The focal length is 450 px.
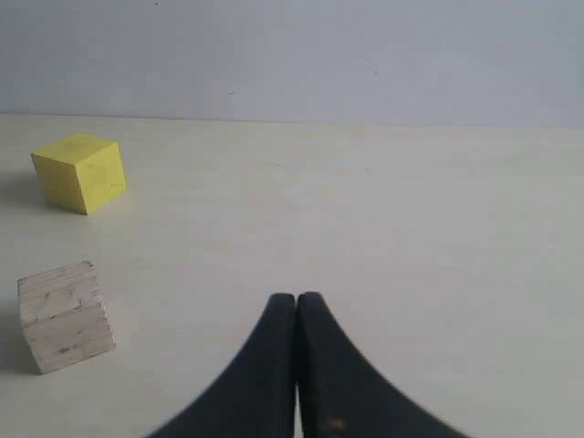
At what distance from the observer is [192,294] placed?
0.378 m

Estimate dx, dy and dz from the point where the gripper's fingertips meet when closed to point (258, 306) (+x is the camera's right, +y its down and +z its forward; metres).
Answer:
(-0.027, 0.051, 0.249)

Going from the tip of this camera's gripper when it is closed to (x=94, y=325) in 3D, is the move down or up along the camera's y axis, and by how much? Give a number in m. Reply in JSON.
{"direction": "down", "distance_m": 0.050}

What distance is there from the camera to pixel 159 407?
0.960ft

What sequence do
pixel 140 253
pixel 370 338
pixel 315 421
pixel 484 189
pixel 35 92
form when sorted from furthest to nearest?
pixel 35 92 > pixel 484 189 > pixel 140 253 > pixel 370 338 > pixel 315 421

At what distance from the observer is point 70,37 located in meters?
0.629

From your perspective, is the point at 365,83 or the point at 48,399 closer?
the point at 48,399

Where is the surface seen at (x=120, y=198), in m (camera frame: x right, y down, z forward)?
(-0.187, -0.005, 0.500)

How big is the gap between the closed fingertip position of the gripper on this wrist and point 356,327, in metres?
0.246

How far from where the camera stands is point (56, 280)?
1.046ft

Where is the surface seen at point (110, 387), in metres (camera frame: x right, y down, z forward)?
(-0.120, 0.124, 0.304)

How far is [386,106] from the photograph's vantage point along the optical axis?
0.670 meters

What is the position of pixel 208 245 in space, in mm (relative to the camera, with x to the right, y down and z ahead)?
(-79, 42, 433)

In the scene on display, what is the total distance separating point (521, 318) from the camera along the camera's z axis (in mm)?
363

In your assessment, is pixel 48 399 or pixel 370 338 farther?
pixel 370 338

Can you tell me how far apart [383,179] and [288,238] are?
0.167 metres

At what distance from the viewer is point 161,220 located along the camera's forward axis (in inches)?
18.38

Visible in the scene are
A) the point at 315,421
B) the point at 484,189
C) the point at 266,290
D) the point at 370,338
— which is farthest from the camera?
the point at 484,189

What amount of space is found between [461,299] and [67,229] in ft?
1.232

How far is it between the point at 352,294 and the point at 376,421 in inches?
12.77

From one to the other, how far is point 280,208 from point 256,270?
10.3 centimetres

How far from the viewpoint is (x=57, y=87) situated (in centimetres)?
67.1

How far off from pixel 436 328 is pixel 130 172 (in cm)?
38.7

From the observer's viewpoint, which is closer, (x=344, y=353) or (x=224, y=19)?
(x=344, y=353)

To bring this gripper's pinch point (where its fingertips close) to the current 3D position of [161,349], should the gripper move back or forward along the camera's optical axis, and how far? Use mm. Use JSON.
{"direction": "forward", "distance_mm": 211}

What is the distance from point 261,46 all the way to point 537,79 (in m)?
0.392

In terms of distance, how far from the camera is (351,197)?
0.512m
